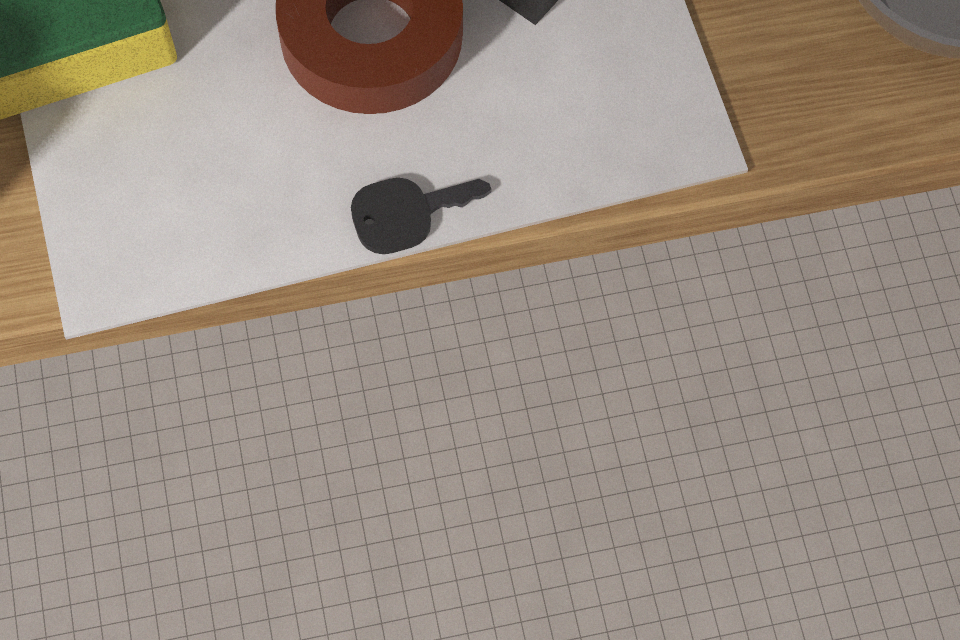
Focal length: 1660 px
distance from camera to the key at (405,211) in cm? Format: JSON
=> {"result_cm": 59.4}
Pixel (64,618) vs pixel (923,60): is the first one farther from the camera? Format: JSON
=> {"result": true}
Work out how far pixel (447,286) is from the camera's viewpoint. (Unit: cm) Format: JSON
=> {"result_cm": 141.7}
